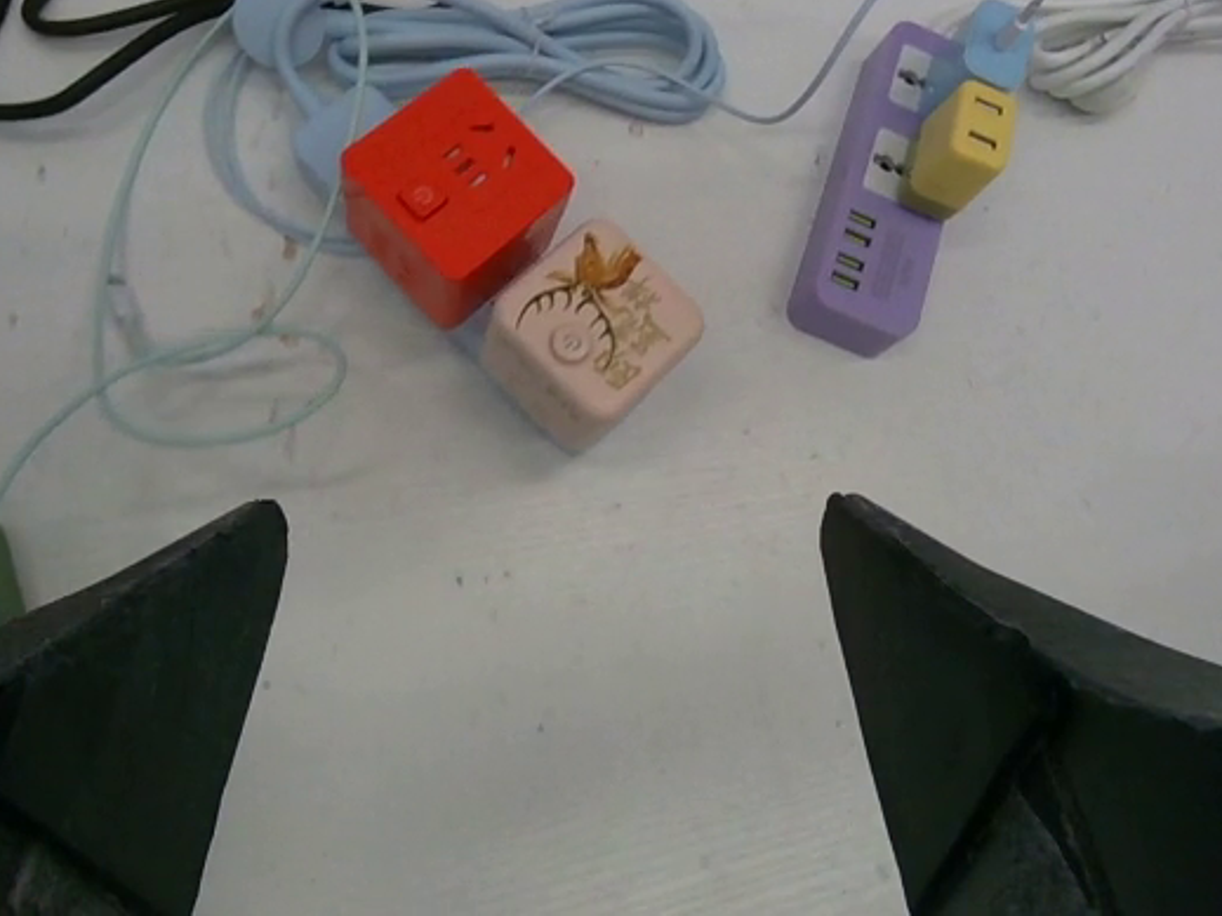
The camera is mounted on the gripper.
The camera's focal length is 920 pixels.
Input: Sweeping the gripper from the image's left edge toward its right edge, which object does it meet first, the yellow plug seen at (964, 151) or the red cube seen at (455, 194)?
Output: the red cube
Input: Would sliding the red cube seen at (455, 194) rightward in the image start closing the horizontal gap to the light blue plug seen at (994, 34)?
Output: yes
